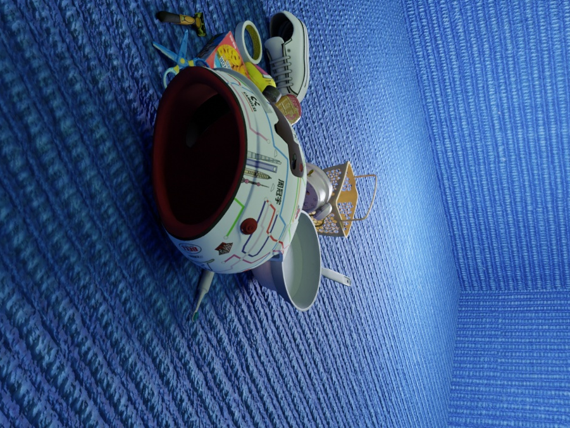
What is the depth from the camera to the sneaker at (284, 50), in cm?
135.3
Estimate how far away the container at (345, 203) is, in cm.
150.9
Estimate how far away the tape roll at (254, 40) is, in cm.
126.6
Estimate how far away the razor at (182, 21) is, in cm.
103.9
